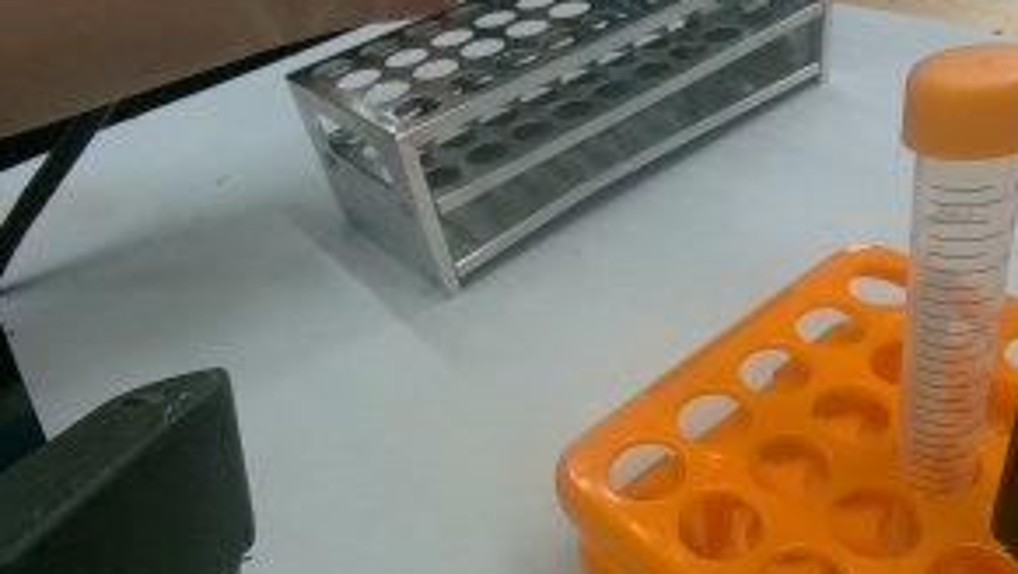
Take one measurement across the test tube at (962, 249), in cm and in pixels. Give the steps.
Actual size ≈ 8.5 cm
Edge pixels: (936, 492), (985, 46)
Apparent size = √((985 − 936)² + (492 − 46)²) = 449 px
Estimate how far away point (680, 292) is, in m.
0.30
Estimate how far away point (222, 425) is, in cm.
8.0
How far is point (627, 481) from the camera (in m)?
0.20
